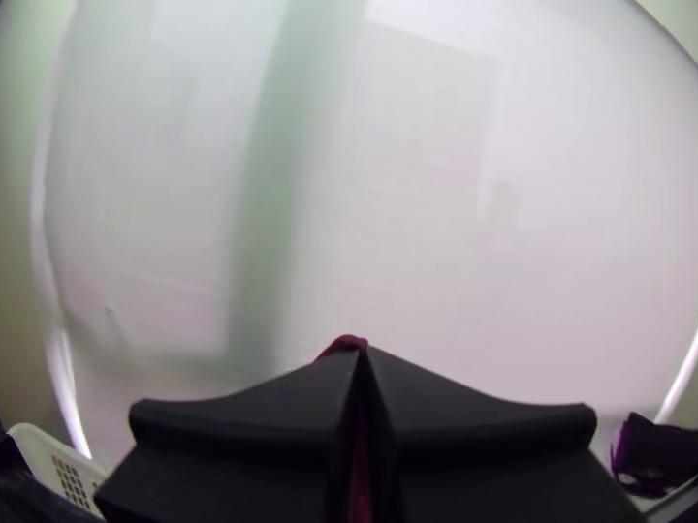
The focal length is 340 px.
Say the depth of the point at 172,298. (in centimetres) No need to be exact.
53 cm
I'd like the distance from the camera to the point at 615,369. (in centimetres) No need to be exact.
62 cm
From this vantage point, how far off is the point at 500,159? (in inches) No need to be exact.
20 in
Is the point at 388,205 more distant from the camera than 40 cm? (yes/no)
yes
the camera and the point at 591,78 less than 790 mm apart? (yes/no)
yes
